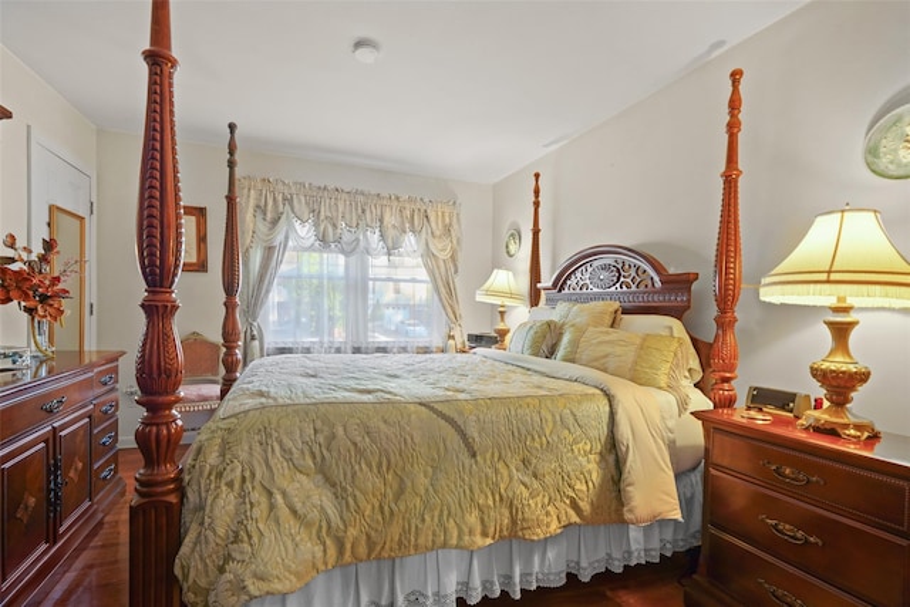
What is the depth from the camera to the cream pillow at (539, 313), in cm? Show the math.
Edges: (528, 313), (555, 312)
Actual span parallel to the image plane ≈ 20.2 cm
Span in the image = √((555 − 528)² + (313 − 312)²) = 27 px
Focal length ≈ 420 px
Depth = focal length × actual span ÷ span in the image = 420 × 20.2 ÷ 27 = 314.2 cm
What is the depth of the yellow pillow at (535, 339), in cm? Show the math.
Edges: (511, 338), (560, 338)
Actual span parallel to the image plane ≈ 32.2 cm
Span in the image = 560 − 511 = 49 px
Depth = focal length × actual span ÷ span in the image = 420 × 32.2 ÷ 49 = 276.0 cm
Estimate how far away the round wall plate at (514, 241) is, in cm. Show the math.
Edges: (513, 228), (513, 257)
Actual span parallel to the image plane ≈ 30.6 cm
Span in the image = 257 − 228 = 29 px
Depth = focal length × actual span ÷ span in the image = 420 × 30.6 ÷ 29 = 443.2 cm
